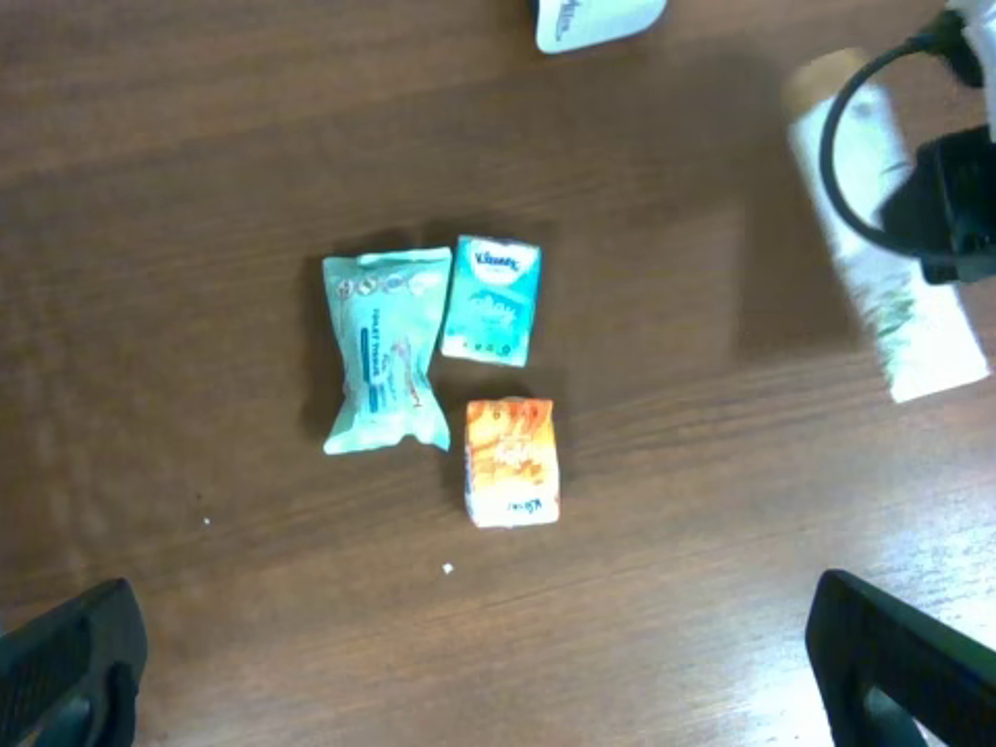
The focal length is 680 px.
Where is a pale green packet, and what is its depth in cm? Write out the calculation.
Pixel: (384, 287)
Edge pixels: (388, 254), (388, 445)
Size in pixels = 445 - 254 = 191 px
True size ≈ 11.5 cm
Depth = focal length × true size / size in pixels = 680 × 11.5 / 191 = 40.9 cm
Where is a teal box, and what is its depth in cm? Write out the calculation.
Pixel: (494, 279)
Edge pixels: (483, 359), (502, 240)
Size in pixels = √((502 - 483)² + (359 - 240)²) = 121 px
True size ≈ 7.4 cm
Depth = focal length × true size / size in pixels = 680 × 7.4 / 121 = 41.6 cm
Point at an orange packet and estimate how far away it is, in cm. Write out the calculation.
Pixel: (509, 424)
Edge pixels: (512, 399), (512, 526)
Size in pixels = 526 - 399 = 127 px
True size ≈ 7.6 cm
Depth = focal length × true size / size in pixels = 680 × 7.6 / 127 = 40.7 cm
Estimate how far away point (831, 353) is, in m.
0.45
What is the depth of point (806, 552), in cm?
44.0
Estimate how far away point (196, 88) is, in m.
0.44
